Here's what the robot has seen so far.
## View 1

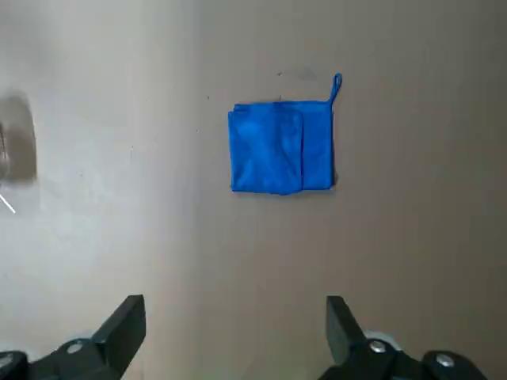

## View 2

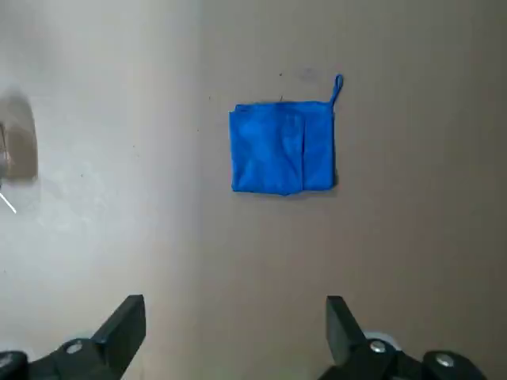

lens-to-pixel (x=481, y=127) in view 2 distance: 19.4 in.
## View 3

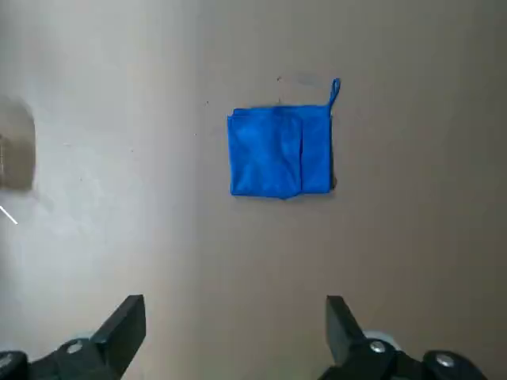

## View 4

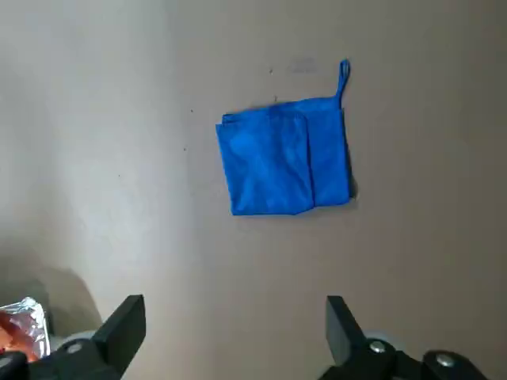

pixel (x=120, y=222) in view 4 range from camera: 19.4 in.
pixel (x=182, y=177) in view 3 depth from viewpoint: 21.0 in.
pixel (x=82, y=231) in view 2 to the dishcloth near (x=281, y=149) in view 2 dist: 15.4 in.
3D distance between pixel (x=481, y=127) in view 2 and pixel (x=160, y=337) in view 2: 27.0 in.
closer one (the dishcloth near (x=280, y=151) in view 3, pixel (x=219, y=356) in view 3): The dishcloth near (x=280, y=151) in view 3.
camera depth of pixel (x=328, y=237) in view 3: 21.3 in.
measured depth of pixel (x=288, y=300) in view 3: 22.3 in.
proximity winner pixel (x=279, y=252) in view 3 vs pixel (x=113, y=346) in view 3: Pixel (x=113, y=346) in view 3.
